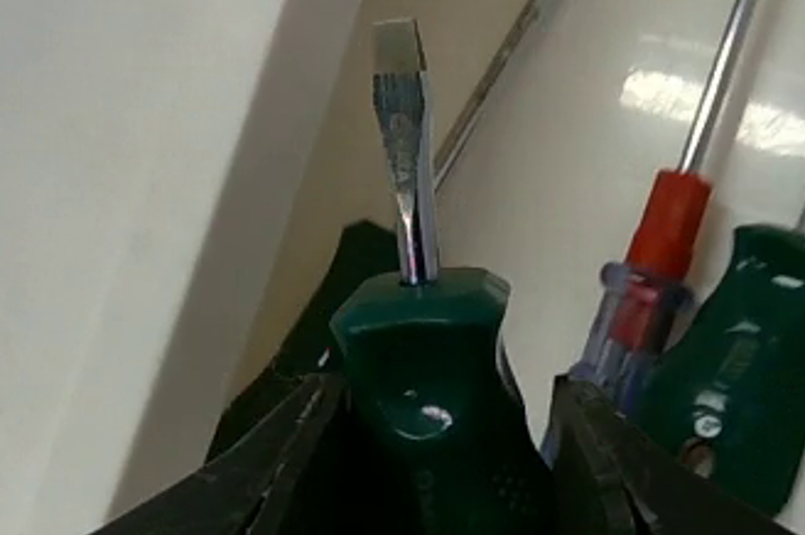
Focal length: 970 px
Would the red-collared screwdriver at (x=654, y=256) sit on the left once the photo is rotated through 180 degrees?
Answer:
yes
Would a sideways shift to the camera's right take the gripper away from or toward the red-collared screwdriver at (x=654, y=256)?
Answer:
toward
